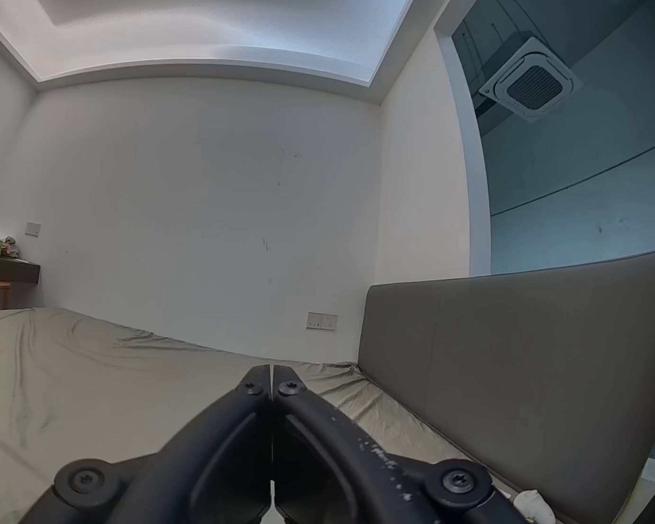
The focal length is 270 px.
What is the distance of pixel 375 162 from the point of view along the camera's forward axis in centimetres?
175.9

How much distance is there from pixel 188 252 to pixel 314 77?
4.846 ft

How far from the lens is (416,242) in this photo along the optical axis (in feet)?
4.031

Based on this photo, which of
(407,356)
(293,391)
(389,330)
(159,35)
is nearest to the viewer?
(293,391)

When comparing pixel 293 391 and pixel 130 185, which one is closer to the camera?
pixel 293 391

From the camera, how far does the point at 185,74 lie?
148.6 cm

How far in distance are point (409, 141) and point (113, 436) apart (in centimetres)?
172.5

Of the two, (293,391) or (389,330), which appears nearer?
(293,391)

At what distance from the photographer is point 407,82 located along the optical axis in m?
1.388

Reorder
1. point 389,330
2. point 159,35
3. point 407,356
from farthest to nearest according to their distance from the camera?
point 159,35 → point 389,330 → point 407,356

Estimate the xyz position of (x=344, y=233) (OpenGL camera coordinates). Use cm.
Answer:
(10.5, 17.5, -164.3)

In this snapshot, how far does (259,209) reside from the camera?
1.538 m

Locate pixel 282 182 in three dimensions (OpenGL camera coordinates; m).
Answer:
(-0.270, 0.488, -1.590)

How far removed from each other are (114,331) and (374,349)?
4.590ft

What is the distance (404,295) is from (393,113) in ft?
3.995

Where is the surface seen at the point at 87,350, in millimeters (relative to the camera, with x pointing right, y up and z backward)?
(-942, -381, -743)

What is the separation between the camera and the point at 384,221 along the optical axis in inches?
63.92

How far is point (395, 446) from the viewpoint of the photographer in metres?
0.633

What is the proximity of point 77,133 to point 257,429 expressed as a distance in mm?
2419

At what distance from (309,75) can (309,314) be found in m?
1.612

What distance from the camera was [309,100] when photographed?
171.4 cm

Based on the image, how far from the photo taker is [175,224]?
55.34 inches

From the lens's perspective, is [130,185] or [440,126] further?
[130,185]
